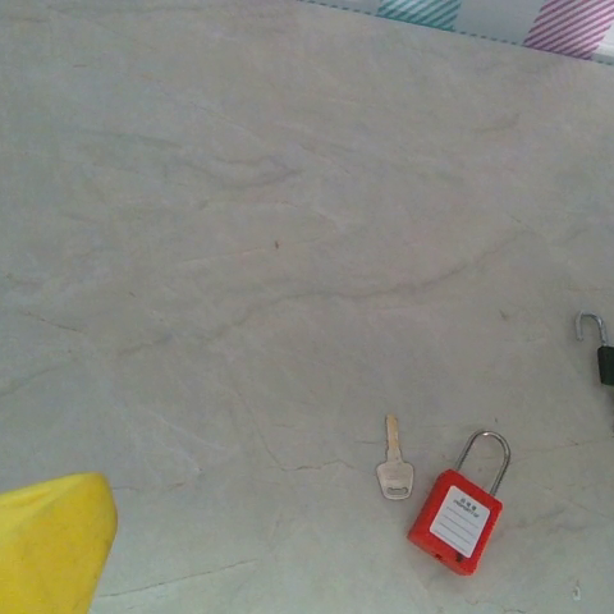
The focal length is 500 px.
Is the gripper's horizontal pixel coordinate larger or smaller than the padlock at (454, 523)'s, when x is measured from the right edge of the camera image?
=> Larger.
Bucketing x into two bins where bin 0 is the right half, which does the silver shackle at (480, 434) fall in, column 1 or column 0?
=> Column 0.
